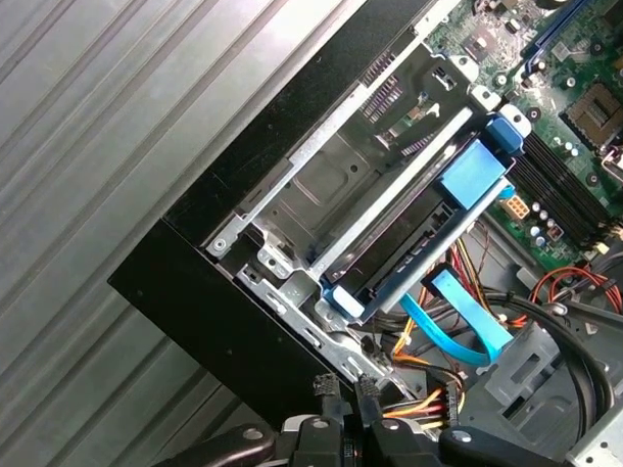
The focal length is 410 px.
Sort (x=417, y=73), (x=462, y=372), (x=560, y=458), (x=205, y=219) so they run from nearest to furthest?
(x=205, y=219) < (x=417, y=73) < (x=560, y=458) < (x=462, y=372)

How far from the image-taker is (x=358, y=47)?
164mm

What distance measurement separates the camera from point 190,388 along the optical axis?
1.118ft

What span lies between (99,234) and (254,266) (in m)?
0.213

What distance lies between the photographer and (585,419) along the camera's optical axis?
8.65 inches

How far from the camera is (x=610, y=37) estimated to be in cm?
32.8

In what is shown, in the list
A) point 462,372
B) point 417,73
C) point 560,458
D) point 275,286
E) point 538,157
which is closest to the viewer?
point 275,286

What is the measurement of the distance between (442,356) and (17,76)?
415 millimetres

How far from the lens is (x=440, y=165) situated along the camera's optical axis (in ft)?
0.629

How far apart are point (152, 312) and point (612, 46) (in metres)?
0.397

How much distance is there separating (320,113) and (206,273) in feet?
0.260

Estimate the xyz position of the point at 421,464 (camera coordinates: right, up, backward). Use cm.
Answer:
(2.5, -5.3, -9.0)

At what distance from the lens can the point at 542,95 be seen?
32.9 centimetres

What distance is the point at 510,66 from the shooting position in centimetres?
32.5

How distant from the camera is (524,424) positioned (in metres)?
0.325

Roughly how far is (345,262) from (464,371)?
0.220 m

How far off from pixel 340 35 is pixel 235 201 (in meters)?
0.079

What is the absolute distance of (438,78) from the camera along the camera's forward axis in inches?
7.78

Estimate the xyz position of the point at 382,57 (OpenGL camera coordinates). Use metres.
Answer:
(0.029, 0.072, -0.167)

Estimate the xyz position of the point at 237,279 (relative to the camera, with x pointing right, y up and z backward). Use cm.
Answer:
(-3.2, -2.0, -17.3)

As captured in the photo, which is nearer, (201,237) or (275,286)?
(201,237)

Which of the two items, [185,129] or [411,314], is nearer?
[411,314]

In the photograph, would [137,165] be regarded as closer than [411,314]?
No
